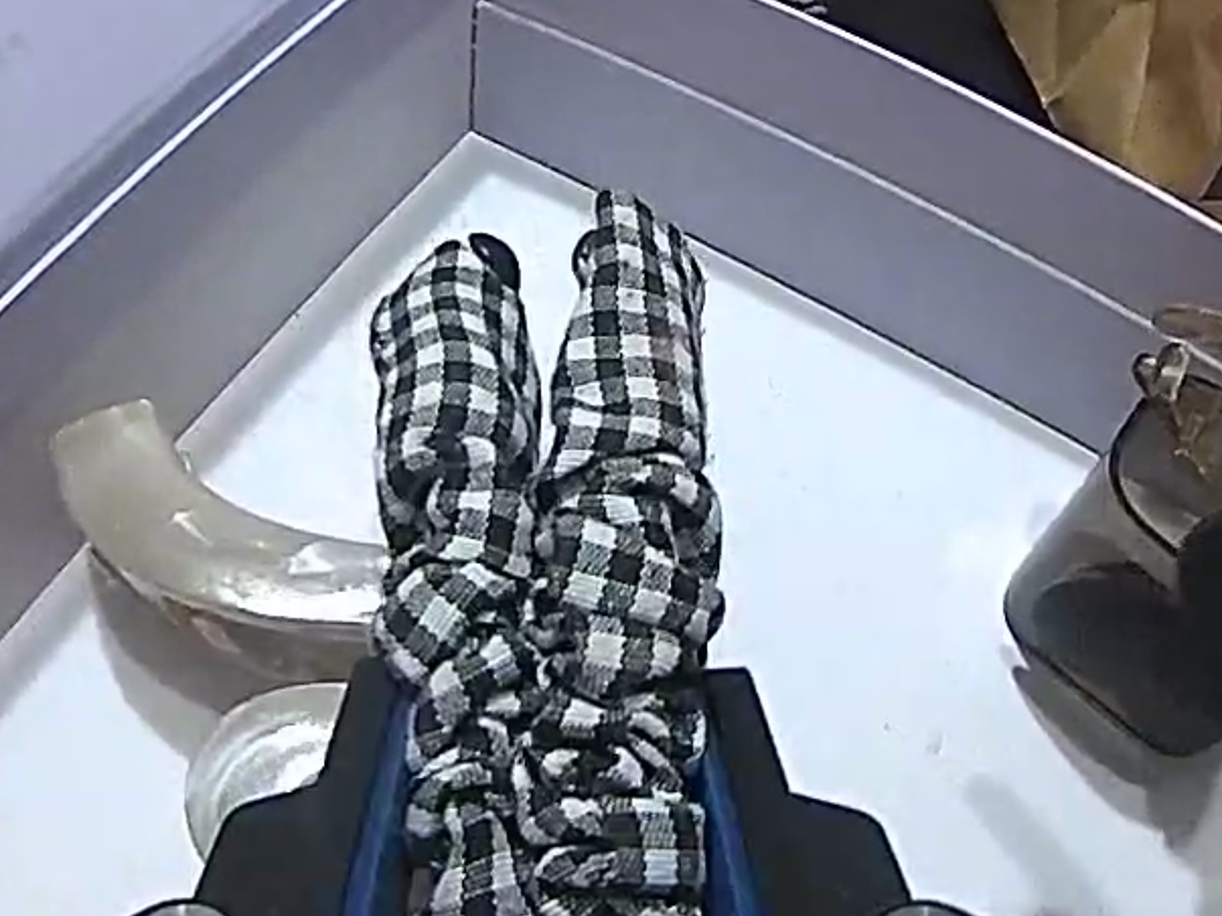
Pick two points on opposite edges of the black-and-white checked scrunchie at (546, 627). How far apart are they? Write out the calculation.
Real span ≈ 3.1 cm
Edges: (377, 639), (710, 632)
Apparent span = √((710 − 377)² + (639 − 632)²) = 333 px
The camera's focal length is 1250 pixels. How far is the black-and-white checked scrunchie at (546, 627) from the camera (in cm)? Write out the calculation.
Depth = focal length × real span ÷ apparent span = 1250 × 3.1 ÷ 333 = 11.6 cm
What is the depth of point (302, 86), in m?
0.18
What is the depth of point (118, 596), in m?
0.18
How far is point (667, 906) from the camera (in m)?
0.10
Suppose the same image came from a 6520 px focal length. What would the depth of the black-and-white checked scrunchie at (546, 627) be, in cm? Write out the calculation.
Depth = focal length × real span ÷ apparent span = 6520 × 3.1 ÷ 333 = 60.7 cm
